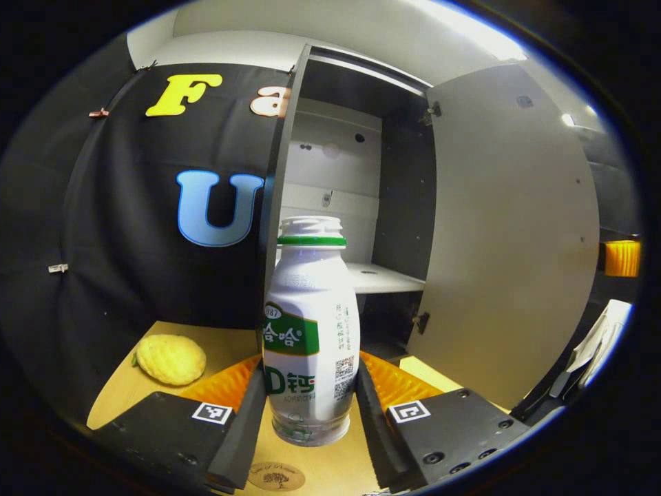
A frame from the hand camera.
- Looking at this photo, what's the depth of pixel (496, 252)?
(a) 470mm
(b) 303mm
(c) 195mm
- (b) 303mm
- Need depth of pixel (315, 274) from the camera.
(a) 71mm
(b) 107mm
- (b) 107mm
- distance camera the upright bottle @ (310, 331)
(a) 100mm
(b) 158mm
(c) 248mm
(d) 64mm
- (a) 100mm
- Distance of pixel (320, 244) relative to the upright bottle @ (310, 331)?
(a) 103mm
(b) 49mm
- (b) 49mm
